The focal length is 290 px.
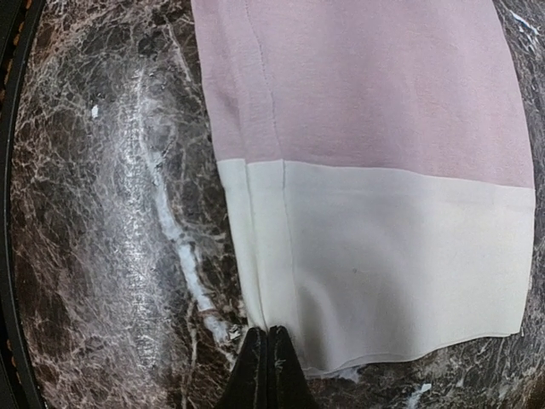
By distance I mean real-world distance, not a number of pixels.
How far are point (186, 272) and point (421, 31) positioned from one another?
5.64 inches

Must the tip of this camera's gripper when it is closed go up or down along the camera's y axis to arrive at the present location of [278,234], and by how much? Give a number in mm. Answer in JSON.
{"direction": "up", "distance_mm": 42}

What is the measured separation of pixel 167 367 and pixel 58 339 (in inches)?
1.84

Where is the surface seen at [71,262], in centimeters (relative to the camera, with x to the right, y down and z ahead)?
(-7.1, 2.1, 9.0)

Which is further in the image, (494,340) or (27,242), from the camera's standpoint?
(494,340)

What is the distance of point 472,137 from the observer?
0.104 m

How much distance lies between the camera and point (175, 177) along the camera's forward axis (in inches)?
3.81

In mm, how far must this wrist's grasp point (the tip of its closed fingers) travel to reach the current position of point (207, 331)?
22

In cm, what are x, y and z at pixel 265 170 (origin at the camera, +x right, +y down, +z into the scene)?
(0.0, -1.1, 9.7)

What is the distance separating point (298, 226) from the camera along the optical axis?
0.096m

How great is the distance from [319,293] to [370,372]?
46 mm

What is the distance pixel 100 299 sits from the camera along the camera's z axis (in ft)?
0.298

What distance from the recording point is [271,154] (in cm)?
9.7

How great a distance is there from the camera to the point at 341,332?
3.76 inches

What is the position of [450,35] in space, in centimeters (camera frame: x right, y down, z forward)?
(9.1, -8.3, 10.6)

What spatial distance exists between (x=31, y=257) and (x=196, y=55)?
0.102 m

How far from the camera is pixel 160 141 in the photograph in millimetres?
97

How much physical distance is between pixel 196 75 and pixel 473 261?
0.138m

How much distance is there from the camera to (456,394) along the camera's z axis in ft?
0.347

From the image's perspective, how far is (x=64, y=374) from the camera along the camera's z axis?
86 millimetres

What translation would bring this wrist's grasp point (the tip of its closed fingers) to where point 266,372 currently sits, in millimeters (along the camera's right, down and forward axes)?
(0, -3, -18)

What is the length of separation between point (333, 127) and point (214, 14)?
0.067 m

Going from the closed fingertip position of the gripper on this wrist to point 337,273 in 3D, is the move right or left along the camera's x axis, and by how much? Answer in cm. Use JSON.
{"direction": "right", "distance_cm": 2.5}
